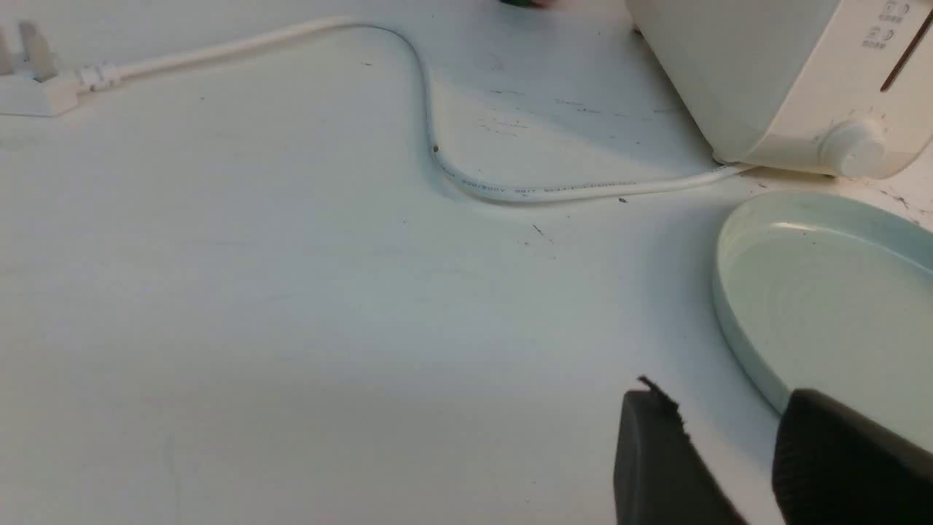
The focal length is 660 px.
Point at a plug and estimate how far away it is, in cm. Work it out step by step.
Pixel: (37, 92)
Opposite edges: (40, 33), (40, 116)
Size in pixels = 116 - 33 = 83 px
Physical size ≈ 3.6 cm
Depth = focal length * physical size / size in pixels = 660 * 3.6 / 83 = 28.6 cm
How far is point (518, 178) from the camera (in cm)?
33.1
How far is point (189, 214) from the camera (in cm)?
25.6
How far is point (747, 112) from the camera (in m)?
0.360
